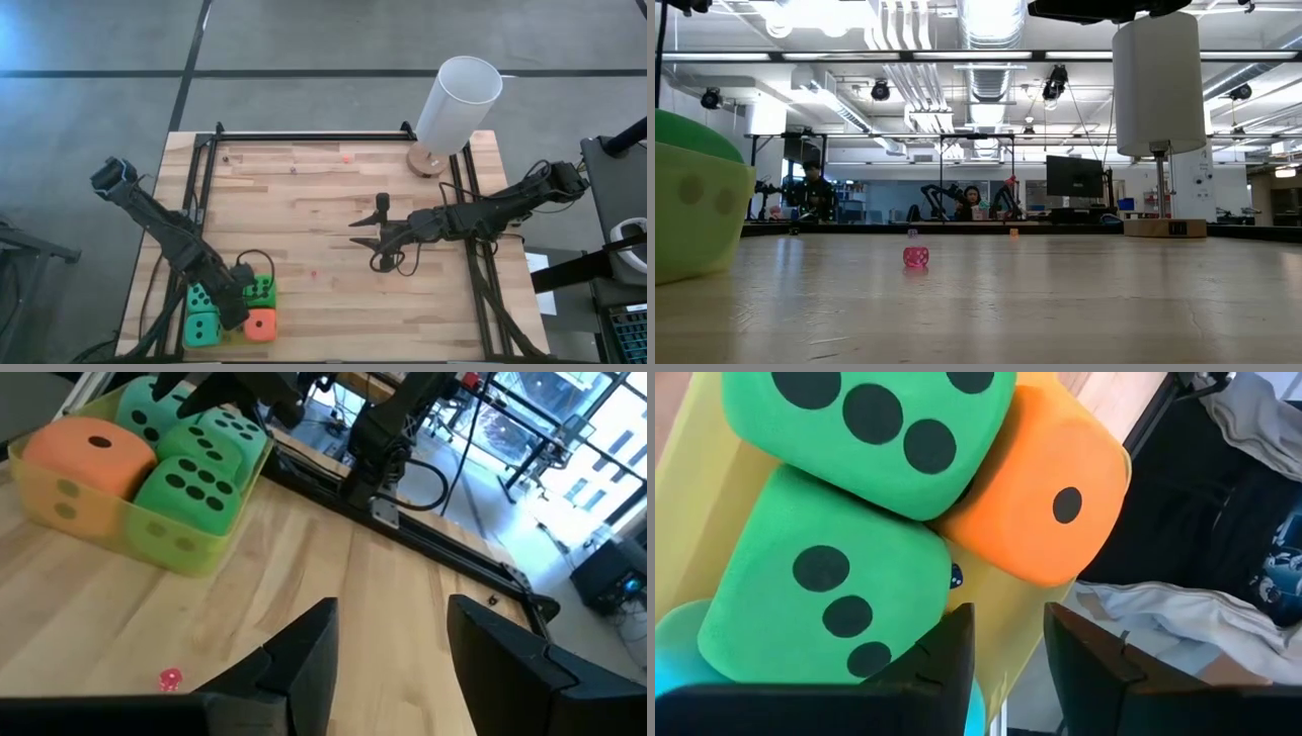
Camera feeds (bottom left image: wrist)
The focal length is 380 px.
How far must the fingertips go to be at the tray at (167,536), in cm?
Around 30.2 centimeters.

